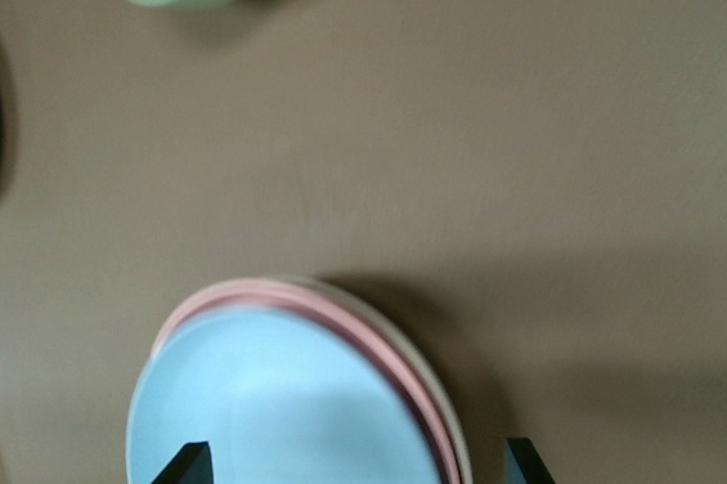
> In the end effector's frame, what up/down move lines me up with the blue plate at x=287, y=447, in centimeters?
5.0 cm down
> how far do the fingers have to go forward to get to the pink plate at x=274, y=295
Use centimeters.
8.0 cm
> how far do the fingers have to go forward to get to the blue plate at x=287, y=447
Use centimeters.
10.2 cm
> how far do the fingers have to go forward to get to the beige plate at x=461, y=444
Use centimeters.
6.3 cm
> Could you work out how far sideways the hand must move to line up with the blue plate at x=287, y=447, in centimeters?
4.5 cm left
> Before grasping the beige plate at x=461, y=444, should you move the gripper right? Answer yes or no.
yes
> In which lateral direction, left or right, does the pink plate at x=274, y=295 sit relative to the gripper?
left
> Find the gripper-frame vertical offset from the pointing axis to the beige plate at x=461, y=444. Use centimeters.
2.9 cm down
